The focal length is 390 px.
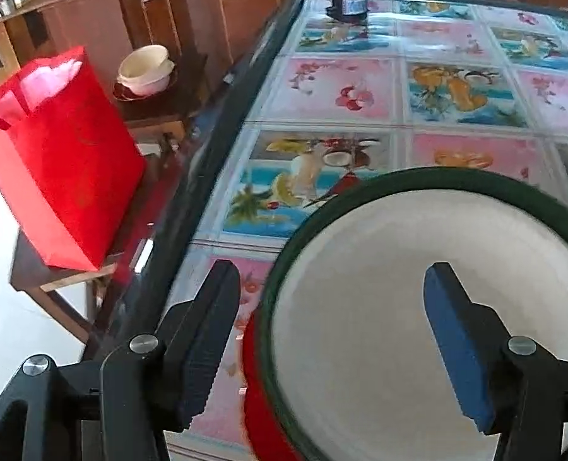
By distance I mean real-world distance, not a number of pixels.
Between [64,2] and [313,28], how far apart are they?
3.962ft

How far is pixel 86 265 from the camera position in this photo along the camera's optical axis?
0.600 m

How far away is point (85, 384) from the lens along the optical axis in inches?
2.95

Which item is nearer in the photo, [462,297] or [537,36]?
[462,297]

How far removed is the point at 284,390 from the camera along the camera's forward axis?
139 millimetres

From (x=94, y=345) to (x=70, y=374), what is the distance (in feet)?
0.620

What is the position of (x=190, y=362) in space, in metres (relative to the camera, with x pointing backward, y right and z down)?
(-0.081, -0.021, 0.029)

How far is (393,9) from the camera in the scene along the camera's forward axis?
0.535 metres

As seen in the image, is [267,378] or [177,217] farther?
[177,217]

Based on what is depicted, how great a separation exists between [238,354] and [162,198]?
153 mm

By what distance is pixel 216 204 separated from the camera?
308 millimetres

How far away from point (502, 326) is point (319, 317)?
0.090 metres

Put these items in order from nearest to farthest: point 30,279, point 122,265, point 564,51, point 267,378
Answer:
point 267,378, point 122,265, point 564,51, point 30,279

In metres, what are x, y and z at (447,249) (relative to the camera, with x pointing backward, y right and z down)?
(-0.182, 0.081, 0.011)

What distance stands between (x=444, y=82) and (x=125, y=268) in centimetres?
37.0

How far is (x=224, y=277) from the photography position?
112mm

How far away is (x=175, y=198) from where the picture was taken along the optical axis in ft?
1.008

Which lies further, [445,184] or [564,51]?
[564,51]

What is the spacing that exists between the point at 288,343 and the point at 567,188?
0.276 meters

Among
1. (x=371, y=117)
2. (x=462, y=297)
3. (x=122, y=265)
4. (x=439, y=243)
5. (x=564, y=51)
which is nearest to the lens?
(x=462, y=297)

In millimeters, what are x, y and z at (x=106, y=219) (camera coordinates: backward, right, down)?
(-603, -297, -11)

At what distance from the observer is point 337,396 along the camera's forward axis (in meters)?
0.143

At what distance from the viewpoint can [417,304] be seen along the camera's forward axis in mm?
171
